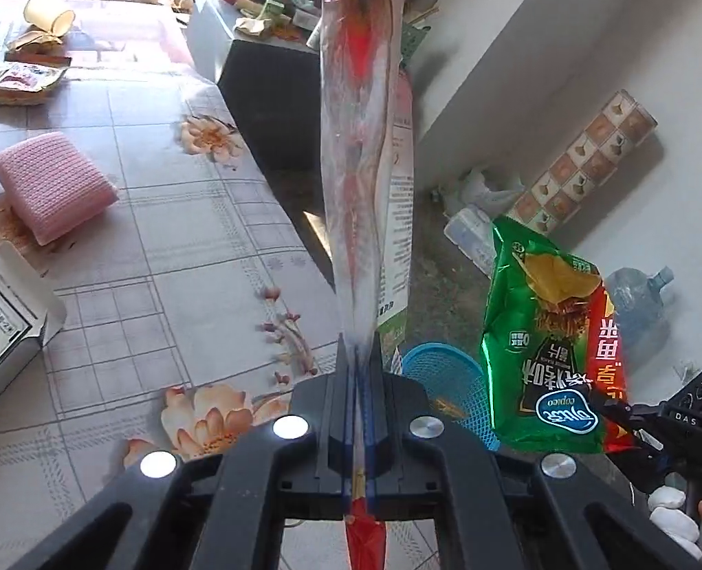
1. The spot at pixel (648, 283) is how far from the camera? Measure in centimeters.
Around 121.8 centimeters.
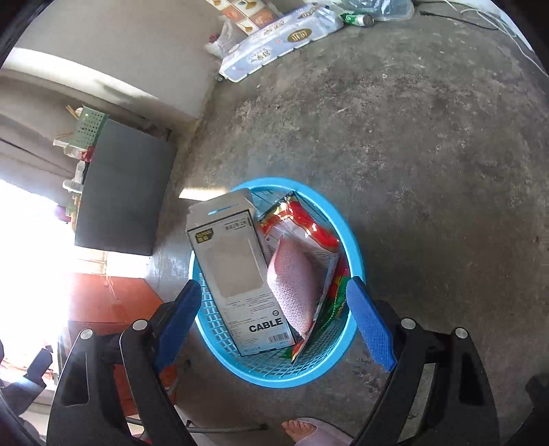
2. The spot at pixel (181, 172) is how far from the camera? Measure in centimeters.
Around 84.5 centimeters.
